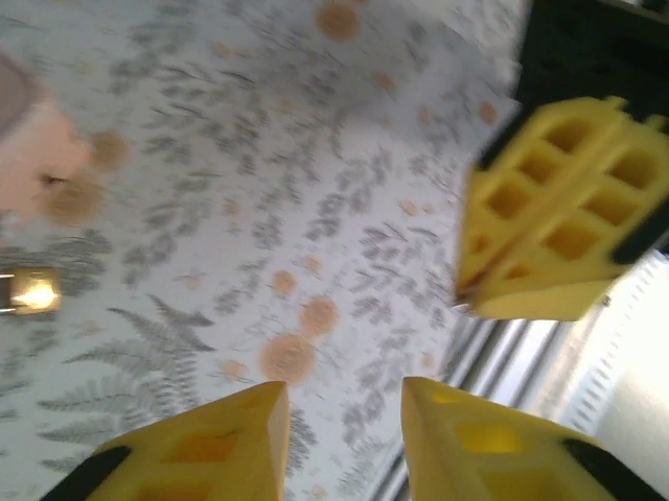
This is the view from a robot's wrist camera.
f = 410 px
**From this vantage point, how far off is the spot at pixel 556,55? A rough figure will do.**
I'd say 13cm.

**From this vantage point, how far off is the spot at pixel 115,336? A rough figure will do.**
I'd say 28cm.

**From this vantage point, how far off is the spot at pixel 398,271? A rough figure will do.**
I'd say 34cm.

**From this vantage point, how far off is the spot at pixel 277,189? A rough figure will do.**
I'd say 32cm.

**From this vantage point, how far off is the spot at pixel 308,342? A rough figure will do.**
I'd say 32cm.

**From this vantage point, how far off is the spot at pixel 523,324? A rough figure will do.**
I'd say 37cm.

